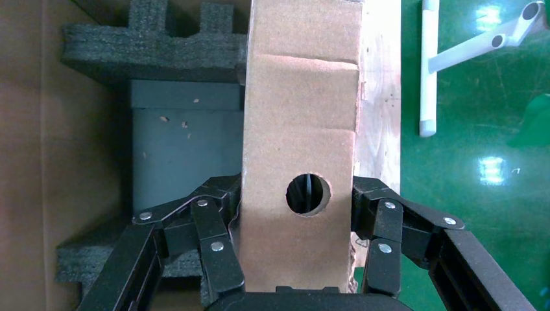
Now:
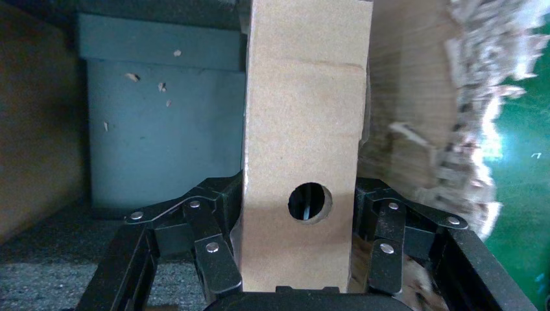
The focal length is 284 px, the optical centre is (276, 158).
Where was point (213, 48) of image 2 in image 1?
[220, 96]
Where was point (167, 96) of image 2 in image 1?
[188, 131]
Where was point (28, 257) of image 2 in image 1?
[96, 243]
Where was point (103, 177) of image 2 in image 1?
[141, 193]
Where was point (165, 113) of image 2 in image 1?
[186, 143]
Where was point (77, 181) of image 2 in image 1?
[121, 197]
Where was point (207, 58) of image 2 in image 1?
[217, 103]
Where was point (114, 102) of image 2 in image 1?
[151, 137]
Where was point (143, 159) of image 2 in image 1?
[170, 177]
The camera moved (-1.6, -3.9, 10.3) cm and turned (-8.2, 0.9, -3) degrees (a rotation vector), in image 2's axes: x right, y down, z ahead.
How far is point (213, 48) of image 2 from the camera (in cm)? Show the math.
Match in image 1: (220, 96)
Lens distortion: small
With the camera's turn undone = (220, 96) rotated by (8.2, -0.9, 3) degrees = (217, 48)
Shift in x = 217 - 213 = 4 px, too small to triangulate
Depth by eye: about 28.6 cm
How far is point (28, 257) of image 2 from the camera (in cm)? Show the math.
Match in image 1: (96, 243)
Lens distortion: small
With the camera's turn undone = (96, 243) rotated by (8.2, -0.9, 3) degrees = (92, 192)
Shift in y = 192 - 257 = -65 px
Pixels from centre = 192 - 158 = 34 px
Depth = (focal length * move down - pixels from centre * move ahead) / shift = (284 * (-3.9) - 34 * 10.3) / (-65) = (-1107.6 - 350.2) / (-65) = -1457.8 / (-65) = 22.4 cm
